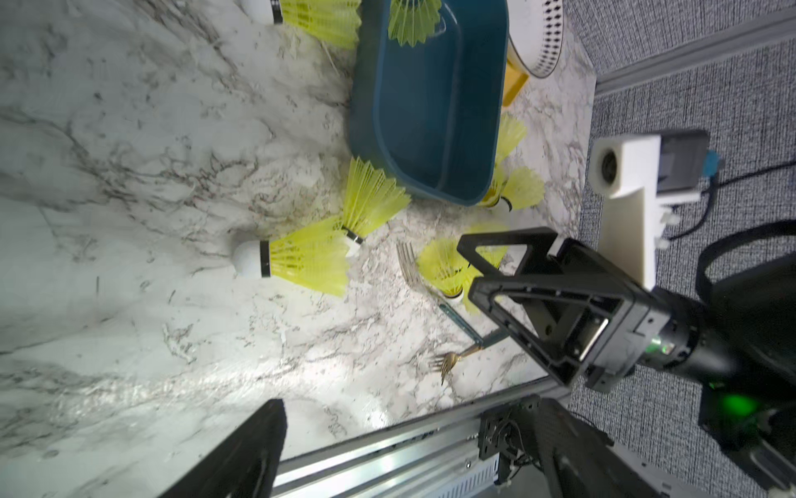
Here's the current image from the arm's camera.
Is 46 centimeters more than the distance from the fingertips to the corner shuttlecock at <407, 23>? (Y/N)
Y
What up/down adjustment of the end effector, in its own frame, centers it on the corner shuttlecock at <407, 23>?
up by 15.7 centimeters
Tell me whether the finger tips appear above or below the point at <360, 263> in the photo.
below
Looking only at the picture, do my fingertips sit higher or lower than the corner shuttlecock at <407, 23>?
lower
